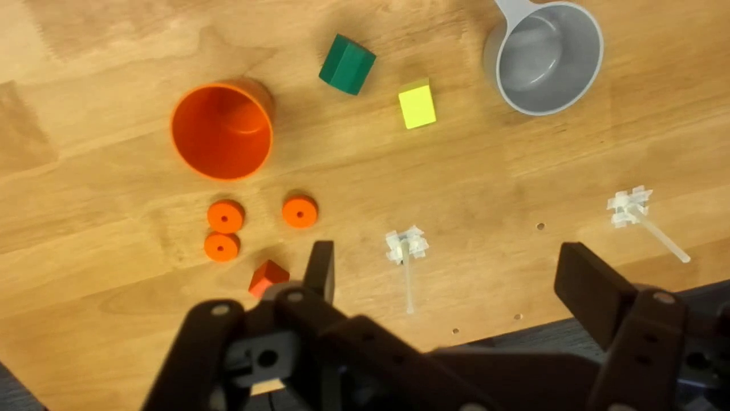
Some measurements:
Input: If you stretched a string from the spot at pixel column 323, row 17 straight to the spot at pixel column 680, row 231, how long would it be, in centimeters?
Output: 46.2 centimeters
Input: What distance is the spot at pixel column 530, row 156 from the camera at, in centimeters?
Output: 43.3 centimeters
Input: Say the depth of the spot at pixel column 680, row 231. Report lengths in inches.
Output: 19.2 inches
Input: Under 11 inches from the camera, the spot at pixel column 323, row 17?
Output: no
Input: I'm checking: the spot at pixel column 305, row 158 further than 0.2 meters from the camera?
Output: yes
